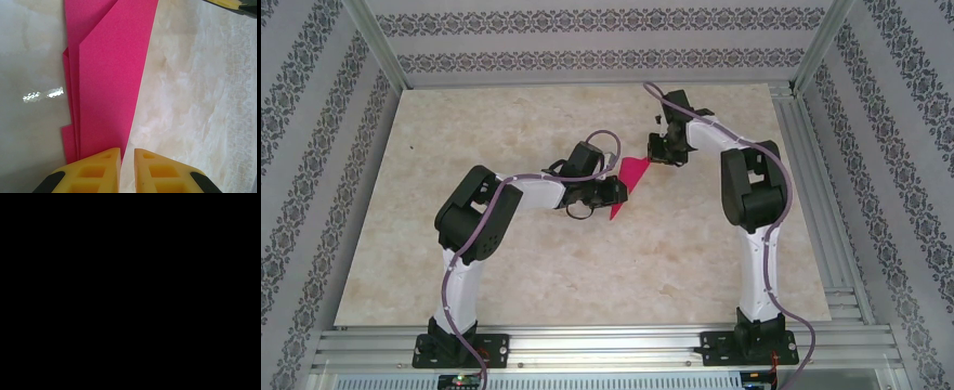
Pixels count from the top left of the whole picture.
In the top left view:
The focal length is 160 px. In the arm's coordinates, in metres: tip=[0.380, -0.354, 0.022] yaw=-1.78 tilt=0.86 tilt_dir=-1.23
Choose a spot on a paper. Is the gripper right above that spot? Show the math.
Paper: pixel (108, 80)
Spot straight below the gripper: (122, 153)
Gap right in the picture ≈ -0.013 m
Gap up in the picture ≈ 0.044 m
Picture right, in the arm's axes = (cos(yaw), sin(yaw)) = (cos(-1.78), sin(-1.78)) = (-0.208, -0.978)
Picture up, in the arm's axes = (-sin(yaw), cos(yaw)) = (0.978, -0.208)
Move = gap right · picture right + gap up · picture up = -0.013 · (-0.208, -0.978) + 0.044 · (0.978, -0.208) = (0.046, 0.004) m
Target = tip + move = (0.380, -0.354) + (0.046, 0.004) = (0.426, -0.350) m
Distance to move = √(0.046² + 0.004²) = 0.046 m
Lined up (within 0.02 m)? 0.046 ≥ 0.02, so no
